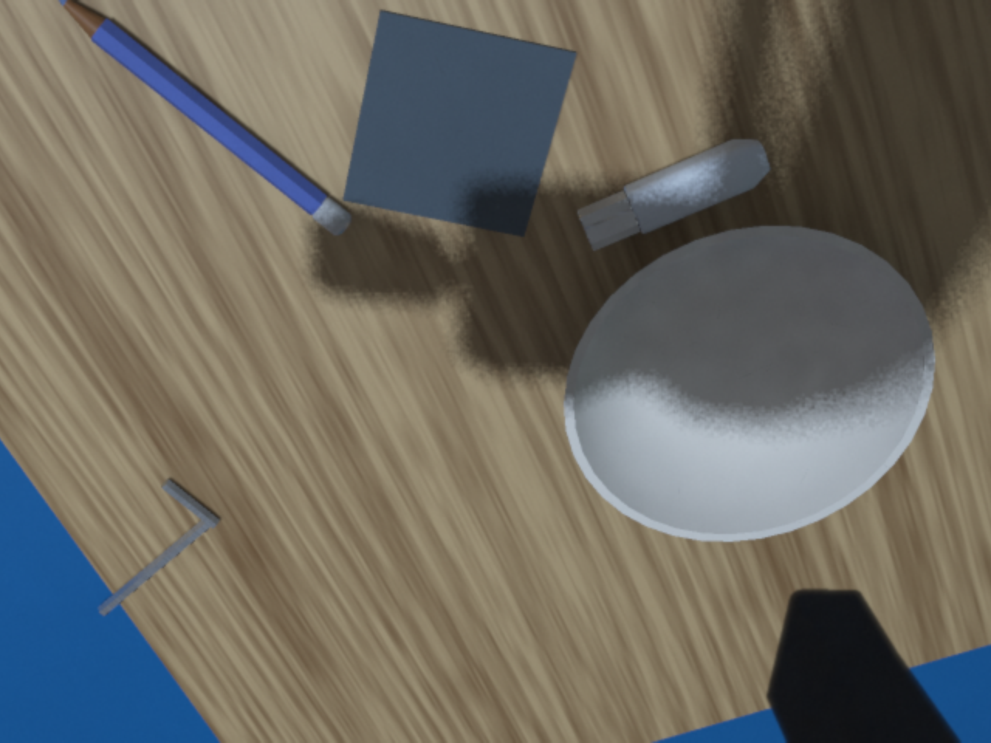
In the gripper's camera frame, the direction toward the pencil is up.
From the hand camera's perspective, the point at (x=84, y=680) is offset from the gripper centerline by 21.4 cm down.
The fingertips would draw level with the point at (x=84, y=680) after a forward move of 21.9 cm.
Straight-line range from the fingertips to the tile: 21.0 cm.
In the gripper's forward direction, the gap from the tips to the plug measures 19.7 cm.
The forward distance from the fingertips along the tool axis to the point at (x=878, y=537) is 20.7 cm.
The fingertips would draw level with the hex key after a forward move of 21.2 cm.
